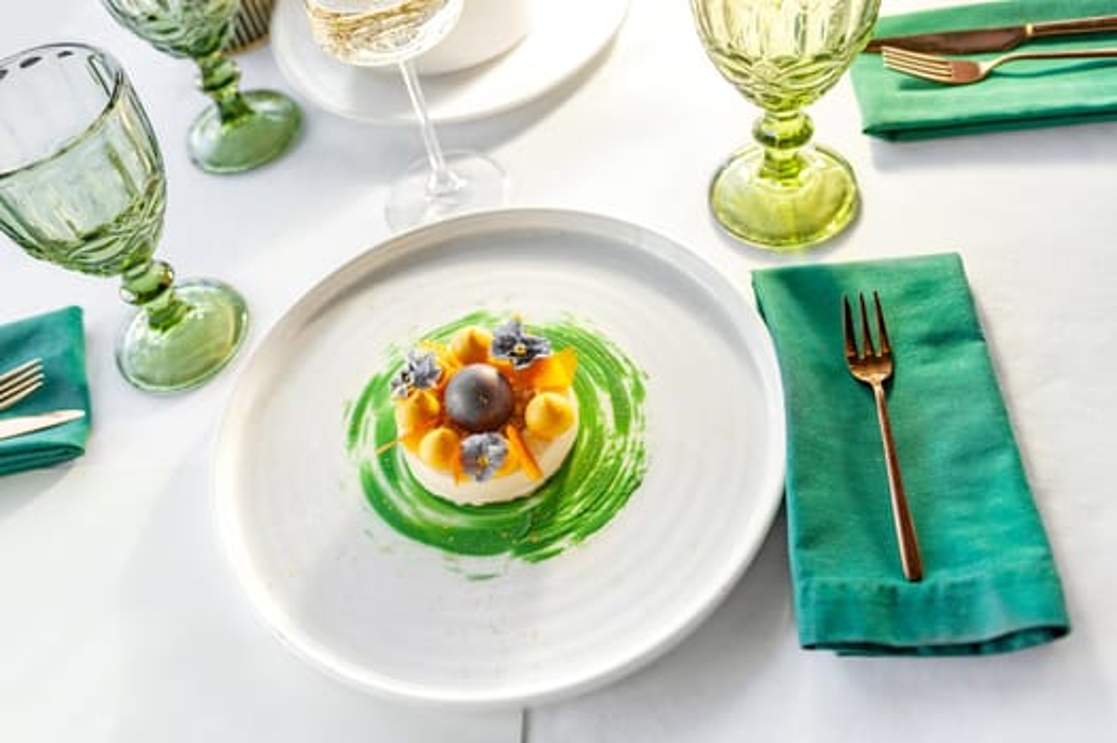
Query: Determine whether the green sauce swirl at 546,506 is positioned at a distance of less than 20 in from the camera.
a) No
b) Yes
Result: a) No
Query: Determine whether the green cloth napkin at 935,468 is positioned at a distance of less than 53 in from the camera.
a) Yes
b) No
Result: a) Yes
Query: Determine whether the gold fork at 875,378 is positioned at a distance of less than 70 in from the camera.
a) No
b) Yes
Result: b) Yes
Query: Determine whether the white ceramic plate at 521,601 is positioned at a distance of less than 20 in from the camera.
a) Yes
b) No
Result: b) No
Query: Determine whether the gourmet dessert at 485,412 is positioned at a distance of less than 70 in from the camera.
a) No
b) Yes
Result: b) Yes
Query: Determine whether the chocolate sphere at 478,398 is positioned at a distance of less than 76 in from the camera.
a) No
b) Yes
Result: b) Yes
